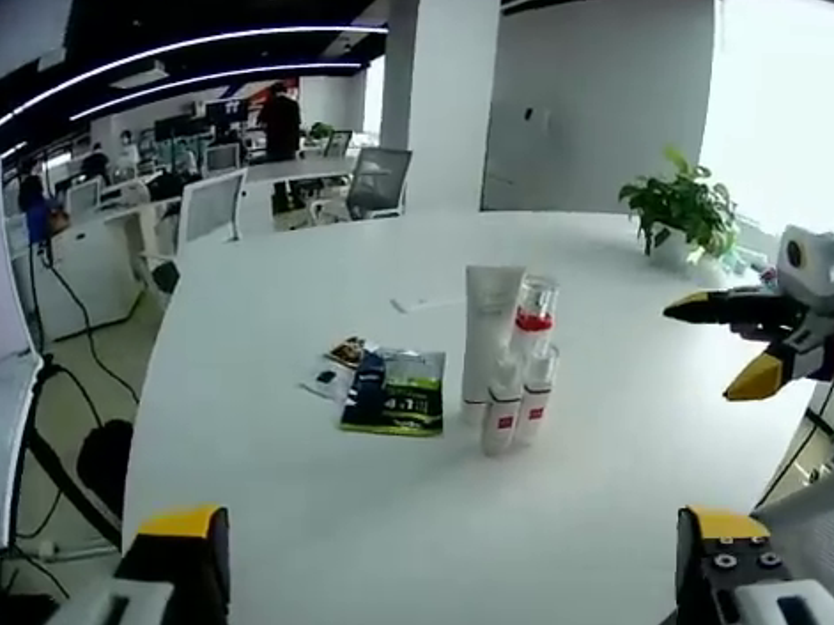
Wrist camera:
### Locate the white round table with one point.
(328, 576)

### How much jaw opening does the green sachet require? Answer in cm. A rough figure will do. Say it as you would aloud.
twelve centimetres

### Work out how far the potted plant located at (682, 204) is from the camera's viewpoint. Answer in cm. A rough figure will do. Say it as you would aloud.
eighty-seven centimetres

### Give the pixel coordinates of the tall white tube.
(491, 330)

